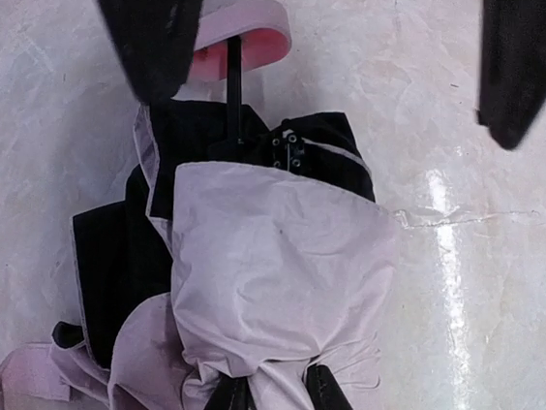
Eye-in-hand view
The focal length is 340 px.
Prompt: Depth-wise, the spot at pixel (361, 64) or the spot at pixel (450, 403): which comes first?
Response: The spot at pixel (450, 403)

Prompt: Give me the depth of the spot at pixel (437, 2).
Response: Approximately 19.1cm

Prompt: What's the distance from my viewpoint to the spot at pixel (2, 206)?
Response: Approximately 17.3cm

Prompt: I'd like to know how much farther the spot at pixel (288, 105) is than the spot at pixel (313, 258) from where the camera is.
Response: Approximately 8.0cm

